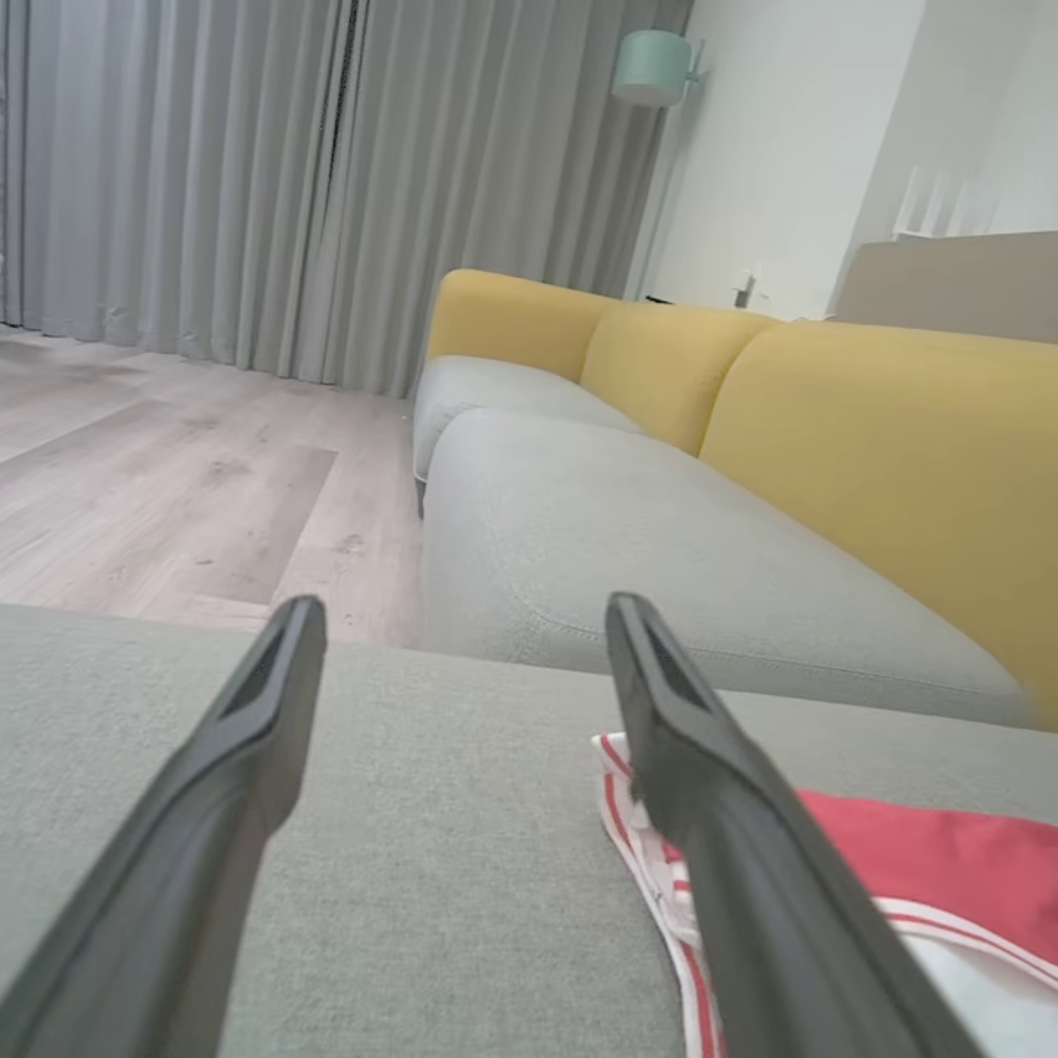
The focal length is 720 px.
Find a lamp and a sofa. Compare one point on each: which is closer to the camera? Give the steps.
Lamp: pixel (656, 66), depth ~ 277.8 cm
Sofa: pixel (991, 470), depth ~ 85.2 cm
Compare the depths: 85.2 < 277.8
Answer: sofa
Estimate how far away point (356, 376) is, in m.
3.654
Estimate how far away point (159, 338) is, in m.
3.537
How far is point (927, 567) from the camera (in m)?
0.919
